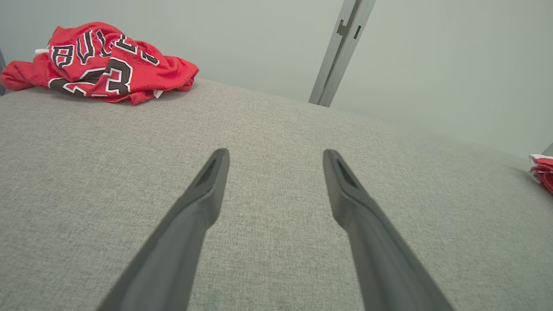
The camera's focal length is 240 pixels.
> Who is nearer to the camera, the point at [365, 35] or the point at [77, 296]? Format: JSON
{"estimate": "point at [77, 296]"}
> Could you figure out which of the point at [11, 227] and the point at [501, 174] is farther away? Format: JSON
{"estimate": "point at [501, 174]"}
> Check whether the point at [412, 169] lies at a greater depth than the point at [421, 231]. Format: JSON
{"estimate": true}
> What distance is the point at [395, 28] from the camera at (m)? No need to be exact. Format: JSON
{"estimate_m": 0.64}
